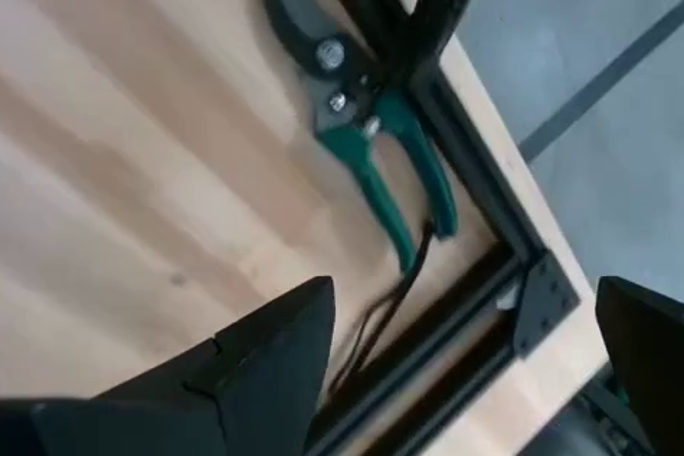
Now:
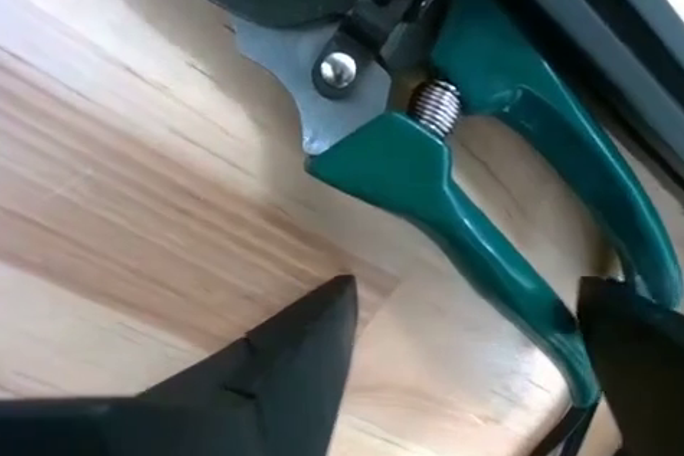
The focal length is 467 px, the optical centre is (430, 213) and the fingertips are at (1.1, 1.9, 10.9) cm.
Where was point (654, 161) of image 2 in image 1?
[455, 171]
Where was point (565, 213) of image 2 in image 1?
[414, 187]
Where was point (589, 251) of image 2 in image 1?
[424, 207]
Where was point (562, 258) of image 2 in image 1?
[411, 207]
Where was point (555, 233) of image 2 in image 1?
[409, 195]
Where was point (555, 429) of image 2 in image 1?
[395, 290]
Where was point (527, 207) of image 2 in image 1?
[399, 179]
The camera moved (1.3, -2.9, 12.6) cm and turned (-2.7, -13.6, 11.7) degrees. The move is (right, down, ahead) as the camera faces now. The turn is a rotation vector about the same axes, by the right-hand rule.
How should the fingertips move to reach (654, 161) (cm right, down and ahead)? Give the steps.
Same point in image 1: (455, 171)
Lens distortion: small
Without the rotation = (455, 171) rotated by (2.7, 13.6, -11.7) degrees = (557, 131)
Disparity in x = 557 - 654 = -97 px
Pixels from centre = 557 - 430 = 127 px
Depth = (focal length × move right - pixels from centre × move ahead) / disparity = (467 × 1.3 - 127 × 12.6) / (-97) = (607.1 - 1600.2) / (-97) = -993.1 / (-97) = 10.2 cm
Right of the camera = (x - centre x) × depth / focal length = (654 - 430) × 10.2 / 467 = 4.9 cm
Down from the camera = (y - centre y) × depth / focal length = (161 - 213) × 10.2 / 467 = -1.1 cm
Offset = (right, down, depth) - fingertips = (4.9, -1.1, 10.2) - (1.1, 1.9, 10.9) = (3.8, -3.0, -0.7) cm
Between the fingers? no
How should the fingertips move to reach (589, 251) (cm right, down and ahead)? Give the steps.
Same point in image 1: (424, 207)
Lens distortion: small
Without the rotation = (424, 207) rotated by (2.7, 13.6, -11.7) degrees = (533, 174)
Disparity in y = 174 - 251 = -77 px
Pixels from centre = 174 - 213 = -39 px
Depth = (focal length × move down - pixels from centre × move ahead) / disparity = (467 × (-2.9) - (-39) × 12.6) / (-77) = (-1354.3 - (-491.4)) / (-77) = -862.9 / (-77) = 11.2 cm
Right of the camera = (x - centre x) × depth / focal length = (589 - 430) × 11.2 / 467 = 3.8 cm
Down from the camera = (y - centre y) × depth / focal length = (251 - 213) × 11.2 / 467 = 0.9 cm
Offset = (right, down, depth) - fingertips = (3.8, 0.9, 11.2) - (1.1, 1.9, 10.9) = (2.7, -1.0, 0.3) cm
Between the fingers? maybe
